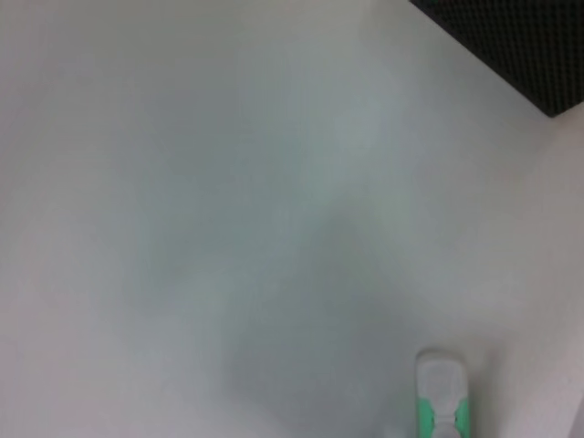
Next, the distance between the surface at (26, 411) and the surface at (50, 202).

approx 2.9 inches

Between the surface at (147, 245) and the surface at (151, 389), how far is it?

That's roughly 2.0 inches.

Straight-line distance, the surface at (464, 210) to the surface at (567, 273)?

I'd say 1.5 inches.

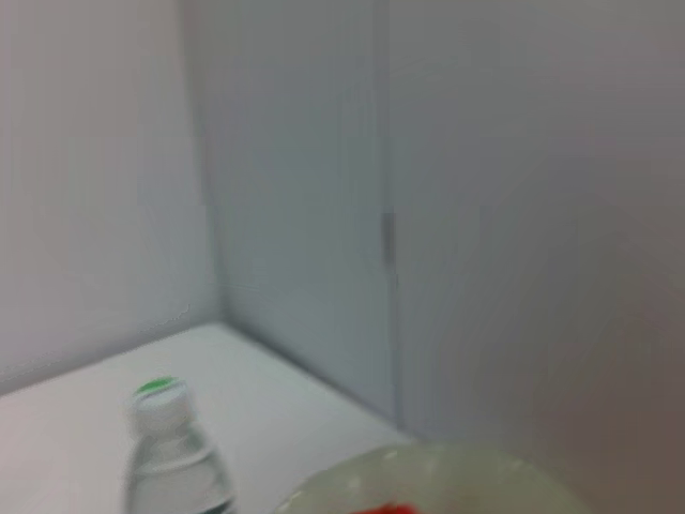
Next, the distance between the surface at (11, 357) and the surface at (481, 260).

approx 23.5 inches

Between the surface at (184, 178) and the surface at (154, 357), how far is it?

That's roughly 9.1 inches.

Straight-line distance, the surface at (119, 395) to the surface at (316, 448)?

I'd say 10.4 inches.

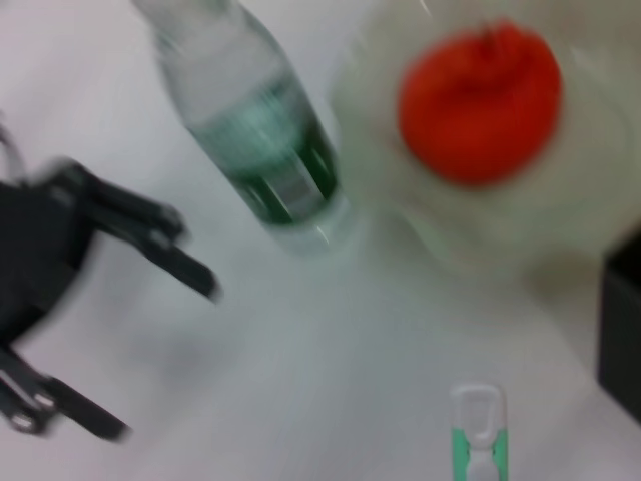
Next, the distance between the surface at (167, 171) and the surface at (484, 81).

approx 9.4 inches

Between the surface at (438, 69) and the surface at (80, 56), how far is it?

That's roughly 14.1 inches.

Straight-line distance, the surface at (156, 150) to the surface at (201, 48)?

I'd say 8.2 inches.

